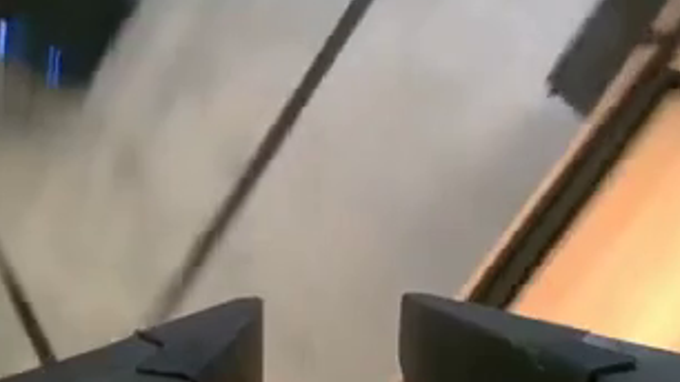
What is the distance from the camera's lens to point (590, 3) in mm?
1499

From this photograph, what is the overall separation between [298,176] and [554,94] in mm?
638

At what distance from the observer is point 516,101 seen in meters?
1.52

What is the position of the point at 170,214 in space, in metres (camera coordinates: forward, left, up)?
(2.048, 0.498, -0.068)

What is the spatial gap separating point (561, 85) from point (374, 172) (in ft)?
1.44

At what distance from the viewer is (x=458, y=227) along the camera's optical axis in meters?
1.49

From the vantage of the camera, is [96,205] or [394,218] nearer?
[394,218]

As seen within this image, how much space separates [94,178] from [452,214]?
1353mm

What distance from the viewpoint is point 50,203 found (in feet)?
8.05

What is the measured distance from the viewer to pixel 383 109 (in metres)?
1.72

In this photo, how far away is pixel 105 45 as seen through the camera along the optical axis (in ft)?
8.54

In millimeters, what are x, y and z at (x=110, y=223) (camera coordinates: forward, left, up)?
(2208, 732, -102)

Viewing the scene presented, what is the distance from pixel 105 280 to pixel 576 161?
72.98 inches

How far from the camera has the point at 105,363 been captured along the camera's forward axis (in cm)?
6.9

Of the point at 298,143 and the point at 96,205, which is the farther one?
the point at 96,205

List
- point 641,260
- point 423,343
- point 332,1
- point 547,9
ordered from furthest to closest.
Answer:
point 332,1
point 547,9
point 641,260
point 423,343

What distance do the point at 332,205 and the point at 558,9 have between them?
0.64 meters

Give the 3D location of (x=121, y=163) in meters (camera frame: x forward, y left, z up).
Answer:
(2.289, 0.720, 0.091)

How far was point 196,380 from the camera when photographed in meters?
0.07

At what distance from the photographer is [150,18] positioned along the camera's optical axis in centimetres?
249.2

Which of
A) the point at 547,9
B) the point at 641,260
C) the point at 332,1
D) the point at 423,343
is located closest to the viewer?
the point at 423,343

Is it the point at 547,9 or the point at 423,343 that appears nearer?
the point at 423,343

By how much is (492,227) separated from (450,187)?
0.457ft
